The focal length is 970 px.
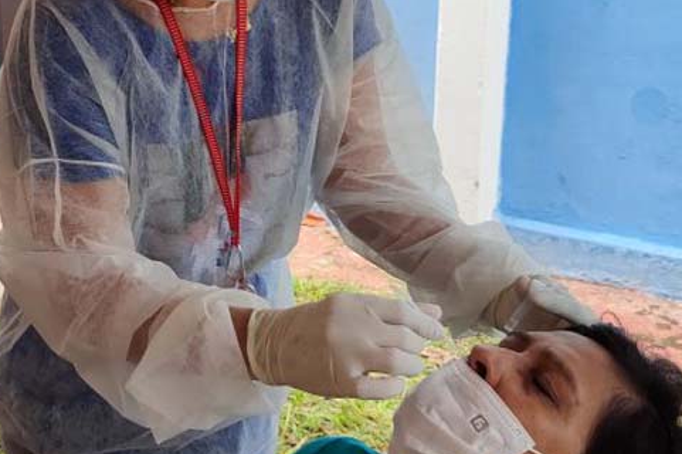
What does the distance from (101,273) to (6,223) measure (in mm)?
180

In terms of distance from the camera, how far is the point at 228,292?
114 centimetres

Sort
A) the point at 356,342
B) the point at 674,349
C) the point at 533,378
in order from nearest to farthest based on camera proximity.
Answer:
the point at 356,342
the point at 533,378
the point at 674,349

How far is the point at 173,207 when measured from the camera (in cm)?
130

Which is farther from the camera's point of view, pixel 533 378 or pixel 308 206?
pixel 308 206

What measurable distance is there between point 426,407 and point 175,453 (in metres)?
0.42

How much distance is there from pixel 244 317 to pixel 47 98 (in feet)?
1.18

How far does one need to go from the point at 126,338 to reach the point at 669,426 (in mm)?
657

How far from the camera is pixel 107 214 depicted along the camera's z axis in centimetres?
116

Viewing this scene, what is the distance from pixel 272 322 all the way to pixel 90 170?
0.29 meters

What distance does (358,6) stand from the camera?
1419 mm

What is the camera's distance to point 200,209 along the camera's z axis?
1324 millimetres

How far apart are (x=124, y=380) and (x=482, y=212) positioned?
9.34ft

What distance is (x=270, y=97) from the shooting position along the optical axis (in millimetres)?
1346

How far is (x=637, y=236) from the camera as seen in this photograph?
149 inches

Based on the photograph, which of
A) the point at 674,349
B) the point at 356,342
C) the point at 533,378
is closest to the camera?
the point at 356,342

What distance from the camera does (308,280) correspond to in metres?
3.81

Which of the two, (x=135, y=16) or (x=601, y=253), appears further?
(x=601, y=253)

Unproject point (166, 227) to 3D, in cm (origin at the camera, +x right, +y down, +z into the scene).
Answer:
(-24, 0, 131)

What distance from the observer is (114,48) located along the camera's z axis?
4.00 feet

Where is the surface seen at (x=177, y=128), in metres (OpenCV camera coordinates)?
(-0.22, -0.13, 1.28)

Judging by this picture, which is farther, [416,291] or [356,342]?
[416,291]

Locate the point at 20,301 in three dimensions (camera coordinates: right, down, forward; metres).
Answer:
(-0.40, 0.09, 1.18)
